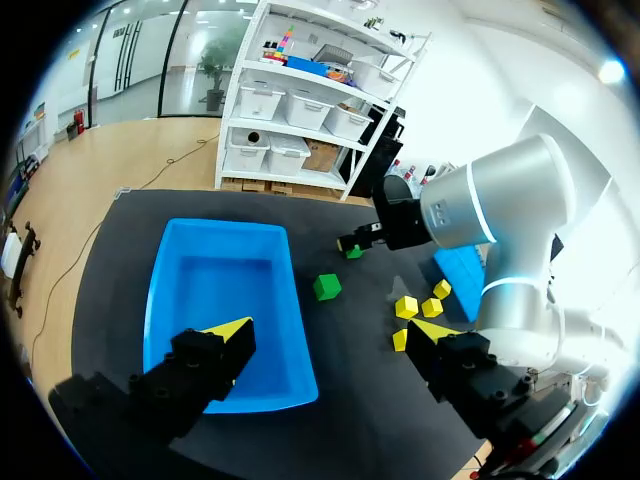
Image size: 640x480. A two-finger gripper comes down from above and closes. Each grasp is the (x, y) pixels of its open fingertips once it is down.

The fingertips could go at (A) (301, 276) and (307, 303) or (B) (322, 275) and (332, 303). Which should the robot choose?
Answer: B

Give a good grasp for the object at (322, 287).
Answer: [[320, 272], [334, 307]]

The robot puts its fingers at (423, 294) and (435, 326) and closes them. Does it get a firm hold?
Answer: Yes

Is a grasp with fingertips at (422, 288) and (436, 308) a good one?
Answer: No

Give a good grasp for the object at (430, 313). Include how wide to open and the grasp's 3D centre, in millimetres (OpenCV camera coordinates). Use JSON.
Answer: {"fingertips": [[426, 299], [432, 321]], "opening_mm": 53, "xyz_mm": [207, 137, 388]}

